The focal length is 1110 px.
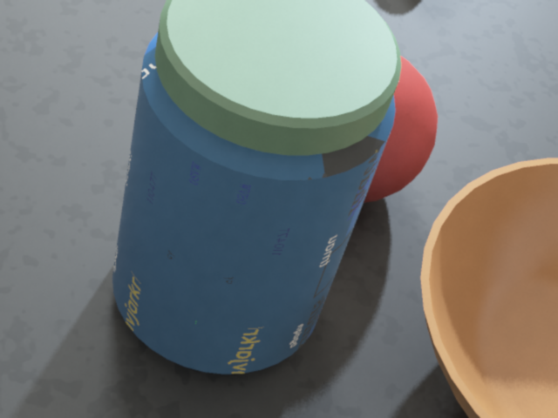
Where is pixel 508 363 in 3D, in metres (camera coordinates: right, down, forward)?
(0.088, 0.059, 0.422)

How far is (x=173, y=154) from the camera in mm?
323

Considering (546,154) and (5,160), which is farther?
(546,154)

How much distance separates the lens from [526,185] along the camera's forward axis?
0.438m

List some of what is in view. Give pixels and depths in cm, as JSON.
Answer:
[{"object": "jar", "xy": [248, 173], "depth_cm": 31.5}]

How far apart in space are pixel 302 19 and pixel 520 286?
0.550ft

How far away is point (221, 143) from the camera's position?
31.5cm

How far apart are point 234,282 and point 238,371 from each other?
0.053m

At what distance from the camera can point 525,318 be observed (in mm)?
439

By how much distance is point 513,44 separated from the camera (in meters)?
0.561

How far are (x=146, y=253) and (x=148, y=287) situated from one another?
0.015 m

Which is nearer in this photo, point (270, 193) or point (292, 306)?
point (270, 193)

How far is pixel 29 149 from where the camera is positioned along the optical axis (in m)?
0.451

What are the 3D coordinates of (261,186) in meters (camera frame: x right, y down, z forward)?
(-0.005, -0.006, 0.318)

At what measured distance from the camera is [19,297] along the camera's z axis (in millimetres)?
403

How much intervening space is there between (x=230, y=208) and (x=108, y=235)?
0.381 ft

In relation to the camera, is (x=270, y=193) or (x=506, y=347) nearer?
(x=270, y=193)

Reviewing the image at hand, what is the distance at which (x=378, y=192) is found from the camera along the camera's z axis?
44.1cm
